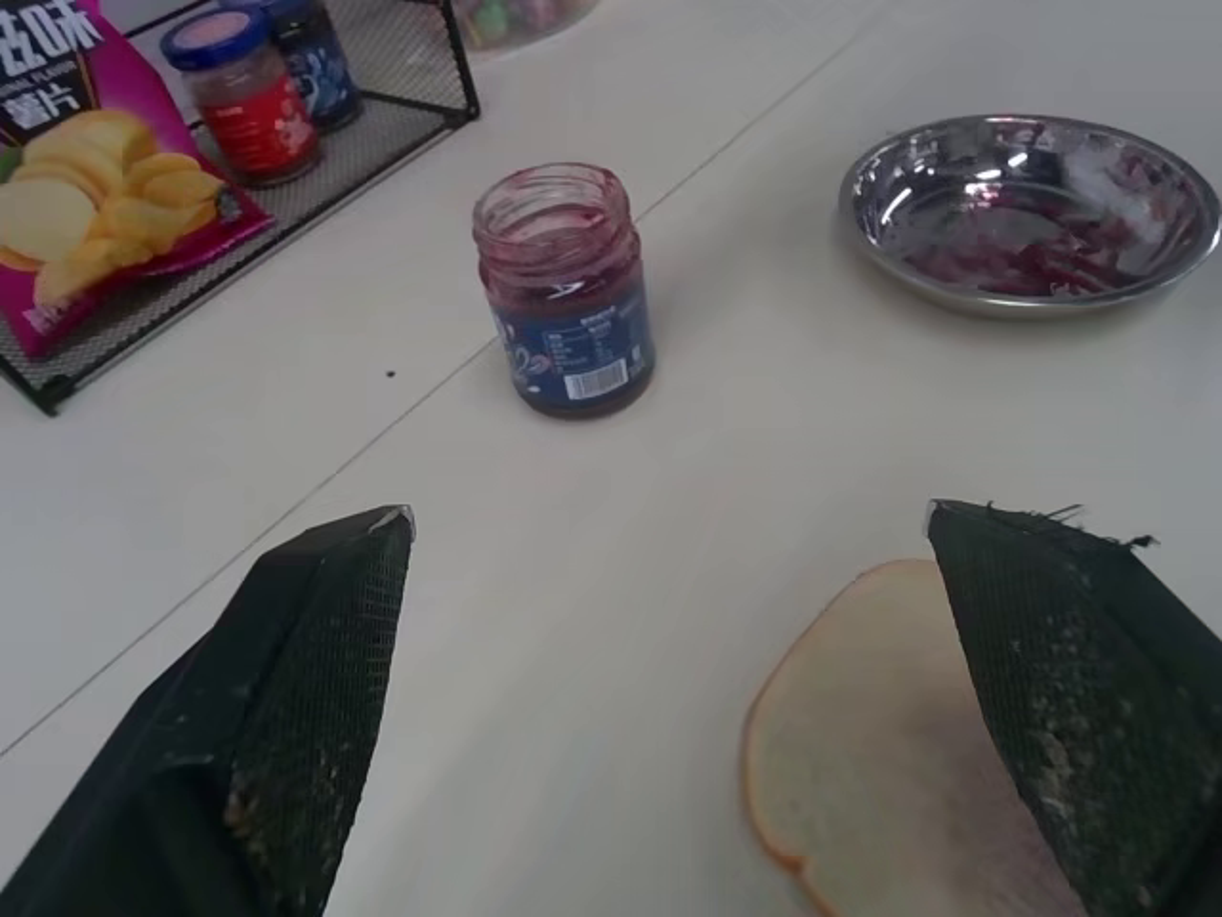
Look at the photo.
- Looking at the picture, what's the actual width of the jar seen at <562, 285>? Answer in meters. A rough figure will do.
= 0.05
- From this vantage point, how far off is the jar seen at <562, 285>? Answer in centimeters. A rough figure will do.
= 25
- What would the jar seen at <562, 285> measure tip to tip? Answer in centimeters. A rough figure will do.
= 9
